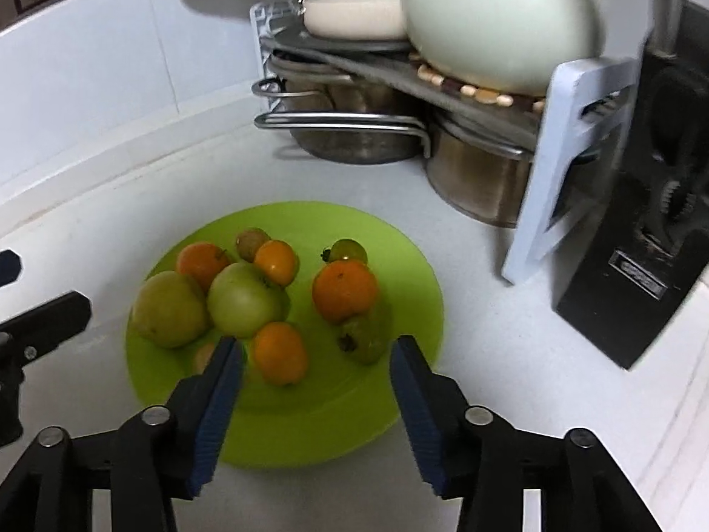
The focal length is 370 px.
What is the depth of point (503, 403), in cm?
19.5
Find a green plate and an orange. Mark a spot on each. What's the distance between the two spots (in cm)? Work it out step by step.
Green plate: pixel (312, 421), depth ~ 19.1 cm
Orange: pixel (346, 287), depth ~ 22.8 cm
Gap in the image plane ~ 7.5 cm
Depth gap = 22.8 - 19.1 = 3.7 cm
Distance = sqrt(gap in the image plane**2 + depth gap**2) = sqrt(7.5**2 + 3.7**2) = 8.4 cm
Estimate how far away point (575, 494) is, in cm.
4.8
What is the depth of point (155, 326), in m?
0.216
